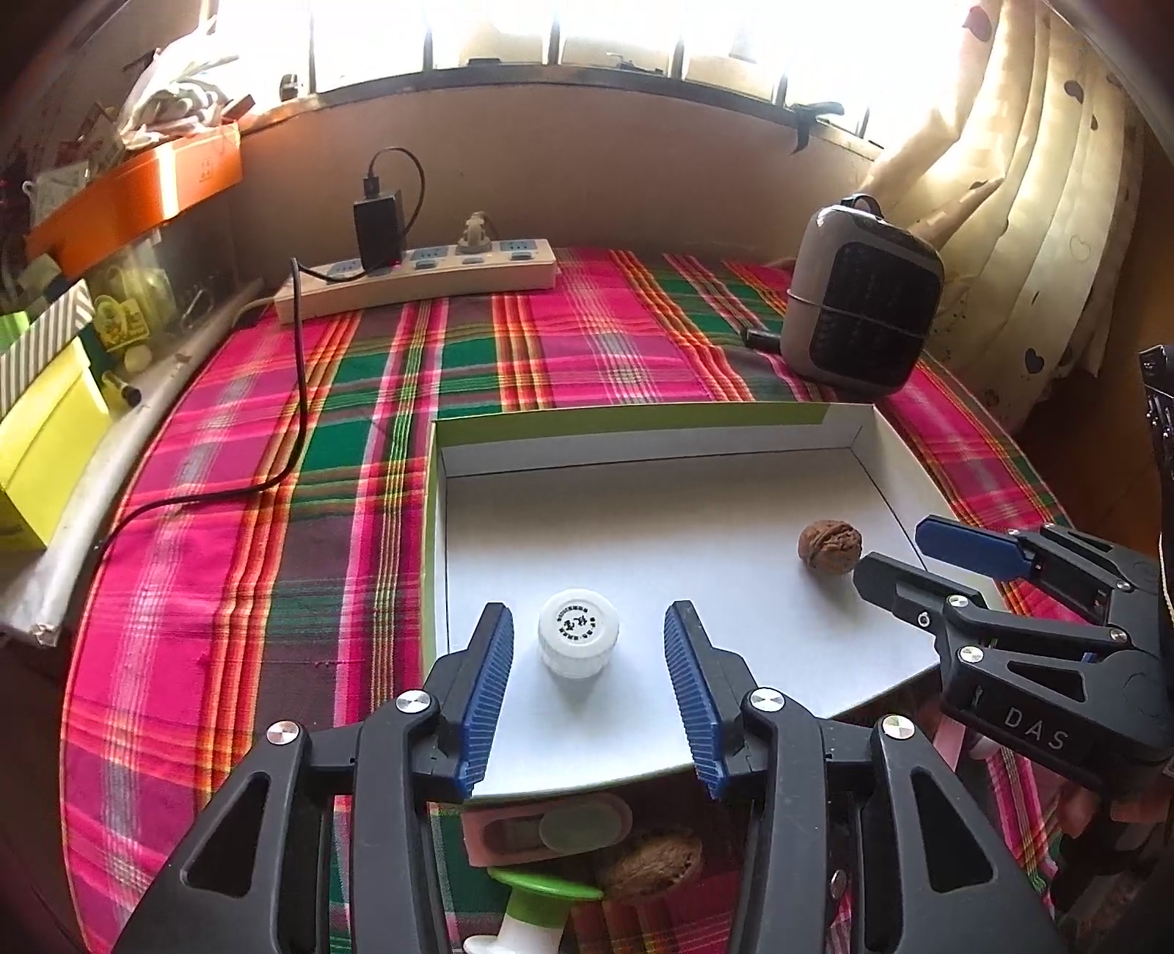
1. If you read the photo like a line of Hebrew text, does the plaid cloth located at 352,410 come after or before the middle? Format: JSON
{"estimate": "after"}
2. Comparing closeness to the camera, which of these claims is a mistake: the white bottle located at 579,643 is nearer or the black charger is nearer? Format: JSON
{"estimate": "the black charger is nearer"}
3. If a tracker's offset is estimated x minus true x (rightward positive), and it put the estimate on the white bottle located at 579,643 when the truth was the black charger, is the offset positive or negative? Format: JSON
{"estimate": "positive"}
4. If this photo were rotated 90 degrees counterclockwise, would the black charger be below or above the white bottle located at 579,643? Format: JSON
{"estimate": "below"}
